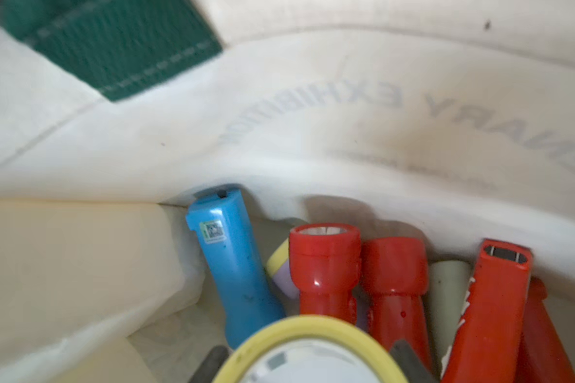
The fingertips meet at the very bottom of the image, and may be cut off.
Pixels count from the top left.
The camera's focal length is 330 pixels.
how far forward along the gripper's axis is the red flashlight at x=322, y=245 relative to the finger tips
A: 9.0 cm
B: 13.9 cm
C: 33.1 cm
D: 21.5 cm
A

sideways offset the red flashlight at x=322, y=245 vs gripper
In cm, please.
Right by 0.6 cm.

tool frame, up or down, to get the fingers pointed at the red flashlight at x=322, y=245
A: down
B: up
A

